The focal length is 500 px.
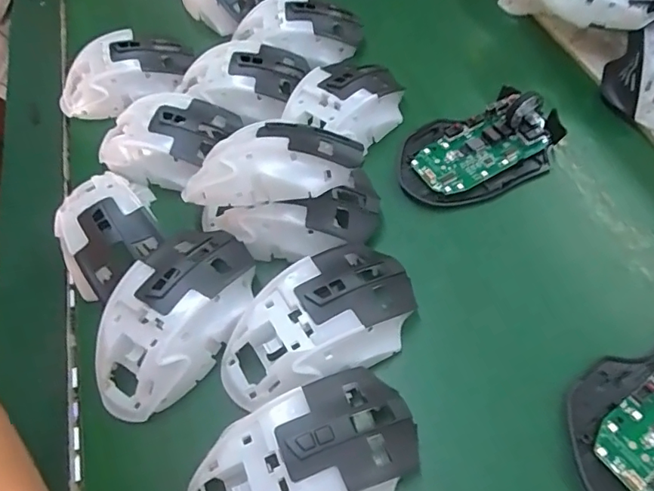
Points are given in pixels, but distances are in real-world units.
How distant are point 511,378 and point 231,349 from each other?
152 mm

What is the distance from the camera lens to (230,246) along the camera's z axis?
11.90 inches

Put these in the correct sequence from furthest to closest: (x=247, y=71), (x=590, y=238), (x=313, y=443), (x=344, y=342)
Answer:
(x=247, y=71) > (x=590, y=238) > (x=344, y=342) > (x=313, y=443)

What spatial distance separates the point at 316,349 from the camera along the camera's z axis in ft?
0.83

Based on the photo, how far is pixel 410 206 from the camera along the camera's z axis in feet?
1.07

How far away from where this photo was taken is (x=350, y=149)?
303mm

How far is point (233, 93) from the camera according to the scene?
0.37 metres

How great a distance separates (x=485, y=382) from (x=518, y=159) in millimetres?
153

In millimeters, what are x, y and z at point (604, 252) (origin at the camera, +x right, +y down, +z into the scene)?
(165, 4, 296)

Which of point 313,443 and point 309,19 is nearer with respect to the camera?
point 313,443

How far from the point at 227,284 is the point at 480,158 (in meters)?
0.18

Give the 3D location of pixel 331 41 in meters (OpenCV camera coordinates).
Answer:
(0.004, -0.166, 0.406)

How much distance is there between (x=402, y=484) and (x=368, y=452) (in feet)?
0.11

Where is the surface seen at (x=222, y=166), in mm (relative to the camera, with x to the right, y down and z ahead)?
(-62, -46, 293)

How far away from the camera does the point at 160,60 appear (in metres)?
0.41

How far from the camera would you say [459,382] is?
0.27 m

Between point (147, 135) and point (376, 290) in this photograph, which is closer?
point (376, 290)

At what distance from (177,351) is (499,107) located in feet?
0.87

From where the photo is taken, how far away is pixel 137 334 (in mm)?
273

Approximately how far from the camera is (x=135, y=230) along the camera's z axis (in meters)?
0.31

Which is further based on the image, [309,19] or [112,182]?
[309,19]

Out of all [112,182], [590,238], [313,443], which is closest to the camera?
[313,443]

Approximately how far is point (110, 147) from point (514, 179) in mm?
286
